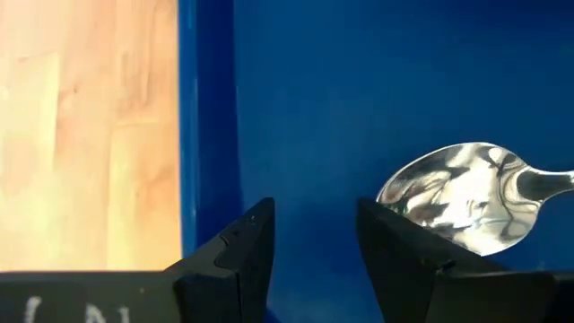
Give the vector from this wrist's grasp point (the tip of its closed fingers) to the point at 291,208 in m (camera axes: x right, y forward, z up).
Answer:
(-0.009, 0.024, -0.001)

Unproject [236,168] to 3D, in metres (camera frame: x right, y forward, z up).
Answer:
(-0.026, 0.143, -0.002)

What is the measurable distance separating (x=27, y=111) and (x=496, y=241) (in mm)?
271

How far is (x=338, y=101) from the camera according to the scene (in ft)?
0.435

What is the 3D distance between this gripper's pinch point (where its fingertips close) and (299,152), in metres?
0.036

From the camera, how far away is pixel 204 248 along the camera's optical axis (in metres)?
0.067

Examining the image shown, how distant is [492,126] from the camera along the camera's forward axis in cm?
11.4

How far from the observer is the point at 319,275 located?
12.7 centimetres

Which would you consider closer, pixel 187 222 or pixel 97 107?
pixel 187 222

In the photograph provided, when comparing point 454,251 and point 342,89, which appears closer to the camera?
point 454,251

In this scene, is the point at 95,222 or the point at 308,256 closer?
the point at 308,256

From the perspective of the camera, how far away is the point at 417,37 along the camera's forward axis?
12.6cm

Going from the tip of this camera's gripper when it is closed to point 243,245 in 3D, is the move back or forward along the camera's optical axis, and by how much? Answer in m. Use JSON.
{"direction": "back", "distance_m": 0.041}

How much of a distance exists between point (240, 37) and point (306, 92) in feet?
0.158

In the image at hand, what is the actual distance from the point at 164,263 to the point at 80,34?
0.509ft

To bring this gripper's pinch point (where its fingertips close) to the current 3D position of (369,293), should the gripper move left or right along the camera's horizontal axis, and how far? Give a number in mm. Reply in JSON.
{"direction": "right", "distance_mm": 23}

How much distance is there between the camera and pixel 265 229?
0.082 metres

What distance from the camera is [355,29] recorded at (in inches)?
5.28

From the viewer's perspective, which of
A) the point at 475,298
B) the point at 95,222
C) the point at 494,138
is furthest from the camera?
the point at 95,222

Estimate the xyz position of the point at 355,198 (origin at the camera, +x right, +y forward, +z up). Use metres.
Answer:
(0.029, 0.126, -0.015)

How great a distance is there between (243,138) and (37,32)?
0.572 ft

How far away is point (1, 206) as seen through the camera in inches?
7.34

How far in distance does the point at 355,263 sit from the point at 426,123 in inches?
2.61

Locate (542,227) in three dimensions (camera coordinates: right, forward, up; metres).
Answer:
(0.094, 0.107, -0.023)

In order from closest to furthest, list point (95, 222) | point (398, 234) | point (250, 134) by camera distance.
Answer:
1. point (398, 234)
2. point (250, 134)
3. point (95, 222)

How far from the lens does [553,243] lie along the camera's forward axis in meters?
0.105

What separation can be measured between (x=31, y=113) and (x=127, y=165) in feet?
0.290
